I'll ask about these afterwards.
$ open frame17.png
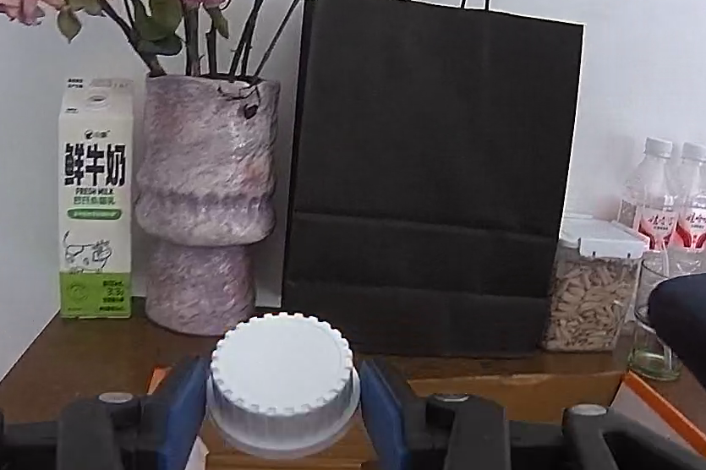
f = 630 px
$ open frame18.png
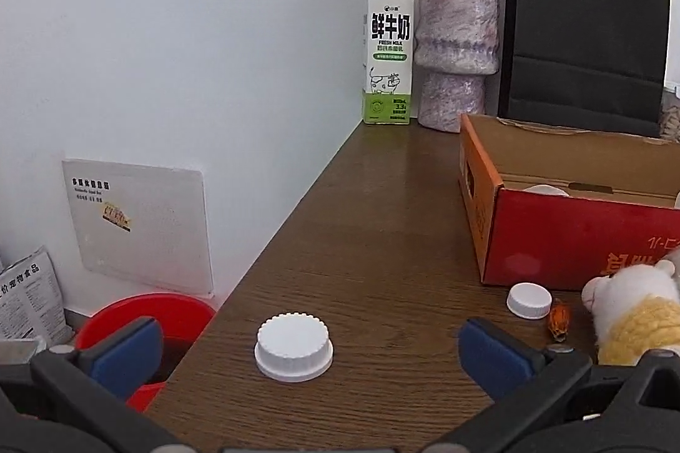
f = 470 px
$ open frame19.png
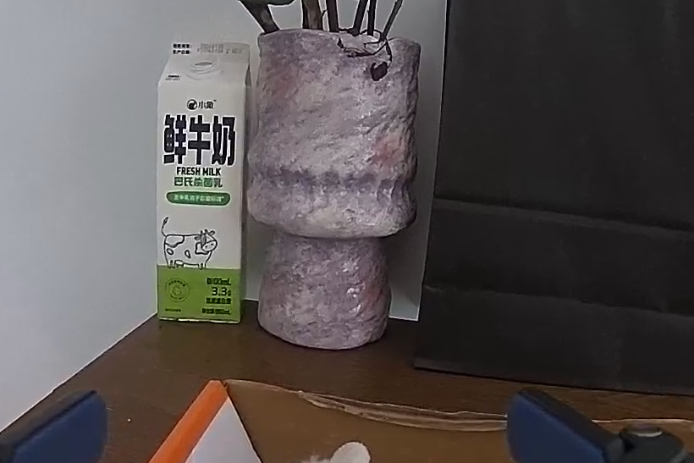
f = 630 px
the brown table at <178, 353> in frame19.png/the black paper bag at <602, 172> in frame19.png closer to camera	black paper bag
